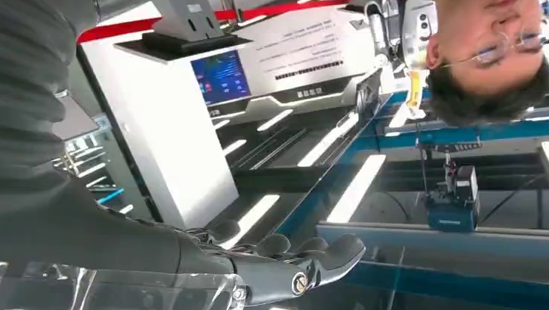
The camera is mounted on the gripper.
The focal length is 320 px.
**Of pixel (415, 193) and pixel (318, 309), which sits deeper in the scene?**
pixel (415, 193)

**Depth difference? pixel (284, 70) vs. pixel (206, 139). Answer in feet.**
8.7

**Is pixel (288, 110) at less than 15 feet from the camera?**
no

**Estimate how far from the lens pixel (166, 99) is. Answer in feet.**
11.0

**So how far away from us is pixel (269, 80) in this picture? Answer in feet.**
21.3

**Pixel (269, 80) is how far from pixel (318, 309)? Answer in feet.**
16.5

